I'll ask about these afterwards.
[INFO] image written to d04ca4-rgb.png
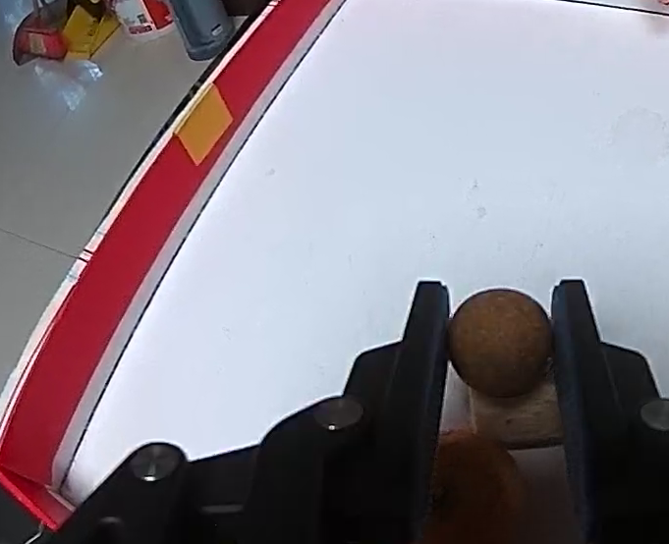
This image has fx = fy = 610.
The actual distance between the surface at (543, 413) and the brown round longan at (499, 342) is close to 1in.
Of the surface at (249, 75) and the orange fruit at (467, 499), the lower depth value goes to the orange fruit at (467, 499).
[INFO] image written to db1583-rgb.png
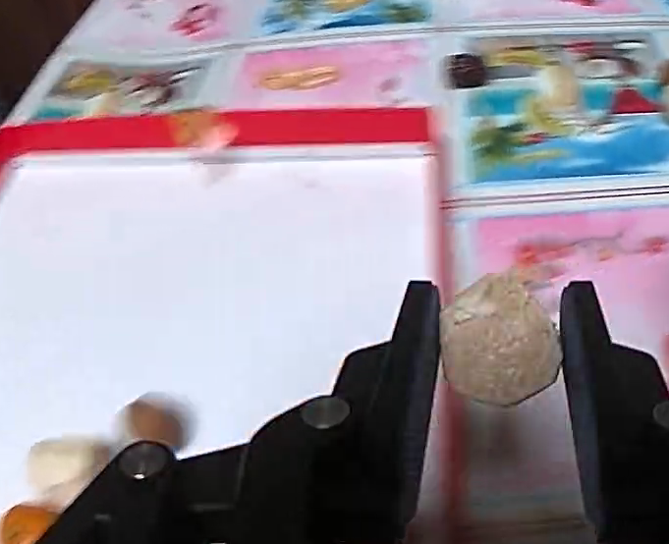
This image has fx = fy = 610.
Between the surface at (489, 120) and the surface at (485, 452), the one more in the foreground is the surface at (485, 452).
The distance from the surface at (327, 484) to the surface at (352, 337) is 6in.
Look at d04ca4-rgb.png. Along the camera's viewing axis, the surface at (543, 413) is 5in out.
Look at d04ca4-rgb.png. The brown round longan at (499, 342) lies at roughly 4in from the camera.
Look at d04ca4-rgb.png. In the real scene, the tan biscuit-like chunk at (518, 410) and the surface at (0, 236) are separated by 65in, point to point.
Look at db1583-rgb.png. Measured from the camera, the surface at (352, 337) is 9in away.
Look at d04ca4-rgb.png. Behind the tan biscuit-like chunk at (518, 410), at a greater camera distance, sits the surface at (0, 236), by 53in.
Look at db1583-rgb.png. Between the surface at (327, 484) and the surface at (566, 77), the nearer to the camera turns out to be the surface at (327, 484).
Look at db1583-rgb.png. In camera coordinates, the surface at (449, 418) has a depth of 8in.
